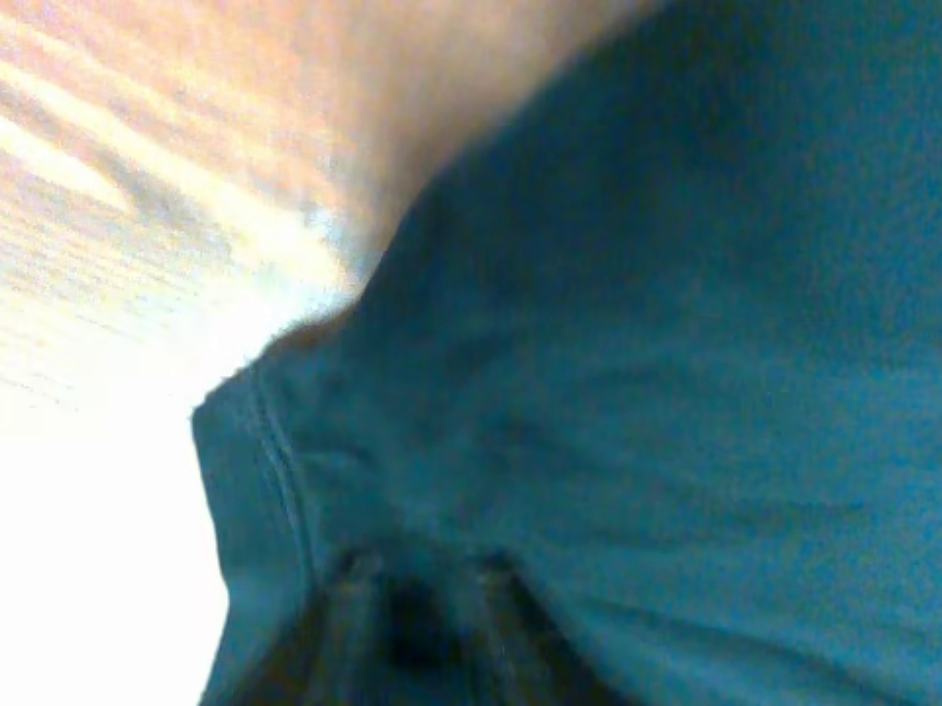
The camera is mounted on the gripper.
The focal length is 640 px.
If the gripper moves 5 cm in the direction it points, is it still short of the garment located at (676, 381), or not?
A) No
B) Yes
Answer:
B) Yes
How should I move, left or right, to get my gripper in line with the garment?
A) left
B) right
Answer:
B) right
